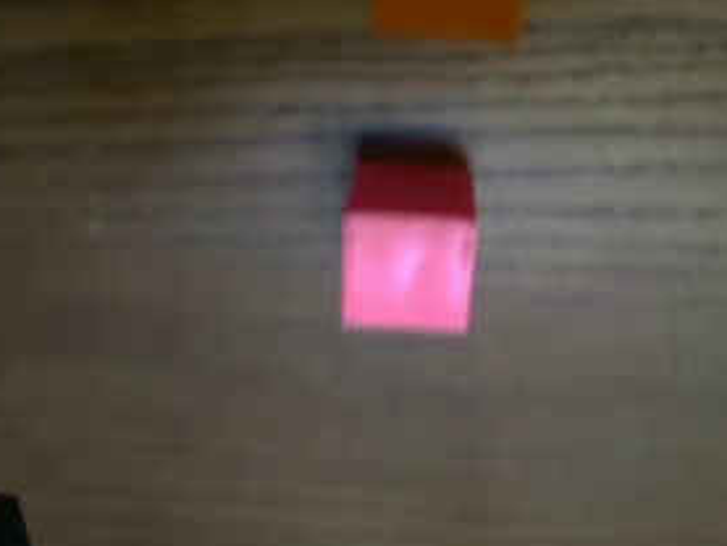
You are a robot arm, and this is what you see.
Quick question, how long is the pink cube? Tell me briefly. Around 3.4 cm long.
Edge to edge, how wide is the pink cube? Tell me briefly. Best guess: 2.4 cm.
